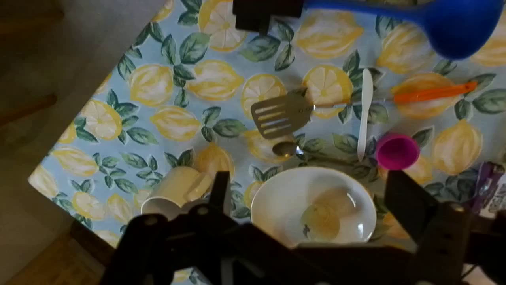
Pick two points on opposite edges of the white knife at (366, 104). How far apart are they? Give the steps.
Actual span ~ 14.2 cm
Opposite edges: (362, 159), (369, 69)
Span in the image = sqrt((369 - 362)**2 + (159 - 69)**2) = 90 px
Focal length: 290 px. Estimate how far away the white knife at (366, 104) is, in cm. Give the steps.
Depth = focal length * actual span / span in the image = 290 * 14.2 / 90 = 45.8 cm
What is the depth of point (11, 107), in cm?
147.2
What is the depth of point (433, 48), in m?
0.384
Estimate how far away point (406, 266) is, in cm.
7.7
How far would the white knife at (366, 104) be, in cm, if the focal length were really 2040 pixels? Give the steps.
Depth = focal length * actual span / span in the image = 2040 * 14.2 / 90 = 321.9 cm
